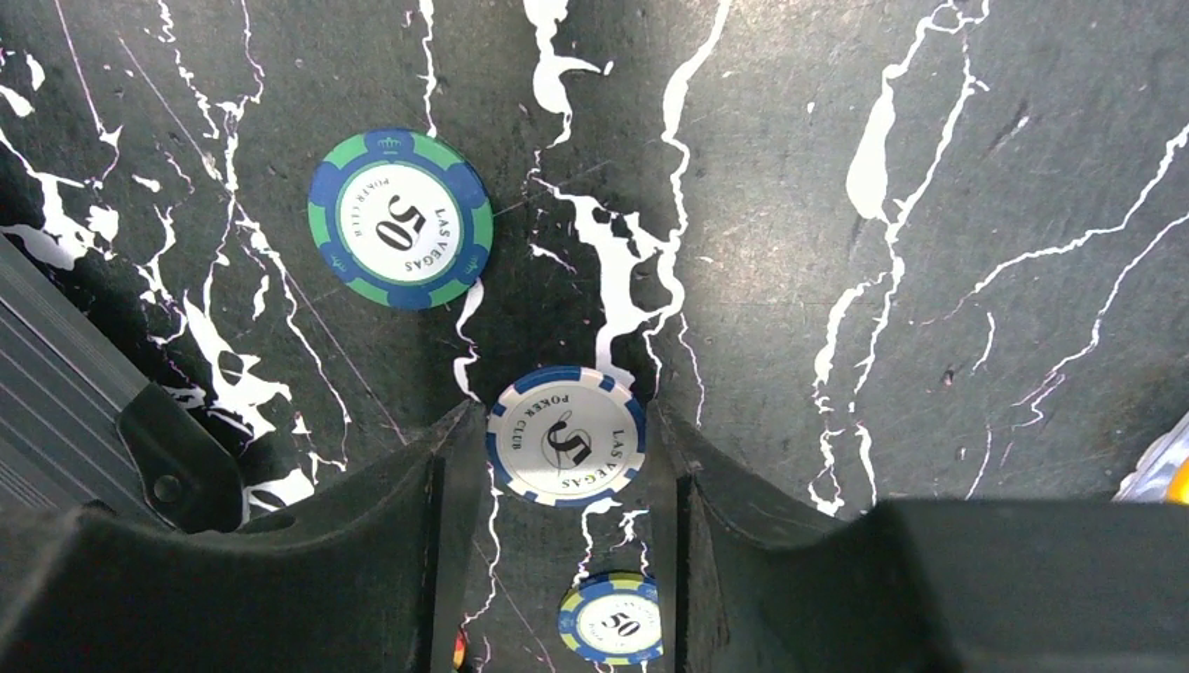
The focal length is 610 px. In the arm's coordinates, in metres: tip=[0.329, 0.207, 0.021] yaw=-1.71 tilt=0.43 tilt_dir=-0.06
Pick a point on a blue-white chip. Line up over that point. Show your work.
Blue-white chip: at (567, 414)
Where the gripper would land: (563, 414)
Offset right in the image ≈ 0.002 m
Offset up in the image ≈ 0.001 m
Image right, in the arm's axes = (cos(yaw), sin(yaw)) = (cos(-1.71), sin(-1.71)) = (-0.139, -0.990)
Image up, in the arm's axes = (-sin(yaw), cos(yaw)) = (0.990, -0.139)
Move = offset right × image right + offset up × image up = 0.002 × (-0.139, -0.990) + 0.001 × (0.990, -0.139) = (0.001, -0.002) m
Target = tip + move = (0.329, 0.207) + (0.001, -0.002) = (0.330, 0.205) m
Length of the move = √(0.001² + (-0.002)²) = 0.002 m
Lined up to begin with (within 0.02 m)? 0.002 < 0.02, so yes
